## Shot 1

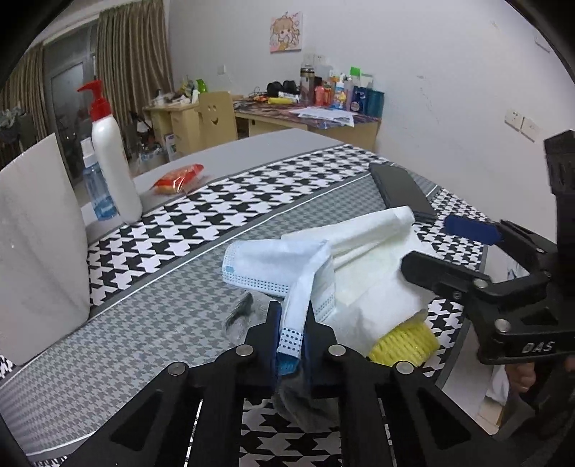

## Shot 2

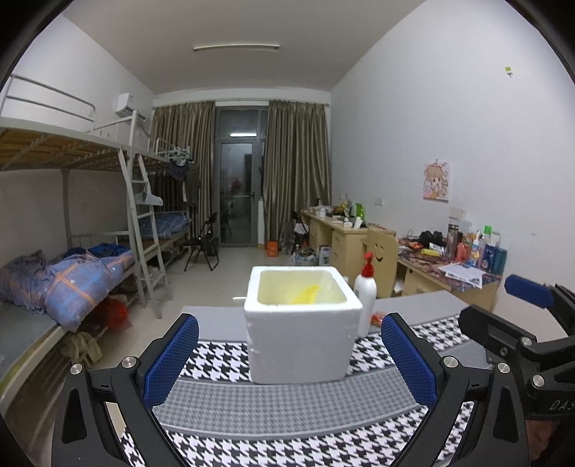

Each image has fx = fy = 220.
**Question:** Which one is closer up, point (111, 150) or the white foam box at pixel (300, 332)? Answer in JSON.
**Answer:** {"estimate": "white foam box at pixel (300, 332)"}

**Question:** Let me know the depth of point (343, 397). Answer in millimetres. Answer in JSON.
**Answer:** {"estimate_mm": 308}

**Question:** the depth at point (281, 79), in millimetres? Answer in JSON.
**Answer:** {"estimate_mm": 3022}

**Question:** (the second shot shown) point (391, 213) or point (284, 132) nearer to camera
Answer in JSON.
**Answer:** {"estimate": "point (391, 213)"}

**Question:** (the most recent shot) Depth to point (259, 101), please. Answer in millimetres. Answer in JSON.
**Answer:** {"estimate_mm": 3368}

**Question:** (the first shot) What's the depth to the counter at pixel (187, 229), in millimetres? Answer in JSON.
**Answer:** {"estimate_mm": 234}

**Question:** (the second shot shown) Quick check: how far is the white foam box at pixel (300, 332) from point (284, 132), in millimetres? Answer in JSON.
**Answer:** {"estimate_mm": 3910}

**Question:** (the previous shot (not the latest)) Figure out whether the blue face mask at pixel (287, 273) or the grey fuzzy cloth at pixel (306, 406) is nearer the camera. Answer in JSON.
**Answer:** {"estimate": "grey fuzzy cloth"}

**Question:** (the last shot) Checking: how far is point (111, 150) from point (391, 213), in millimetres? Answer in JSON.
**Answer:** {"estimate_mm": 2701}

